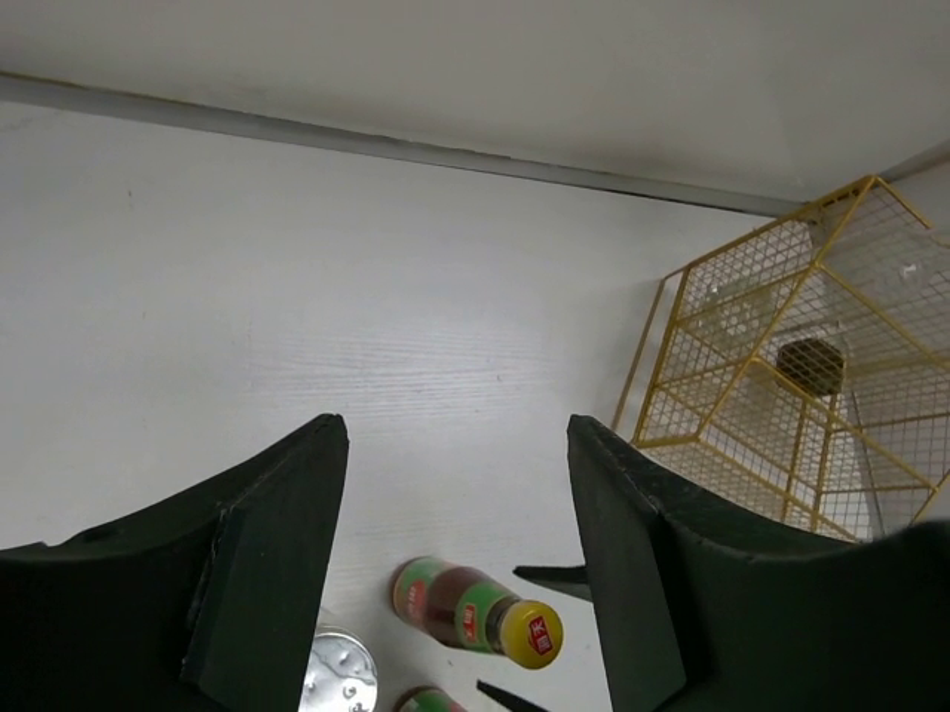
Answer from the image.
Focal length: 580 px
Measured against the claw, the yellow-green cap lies right.
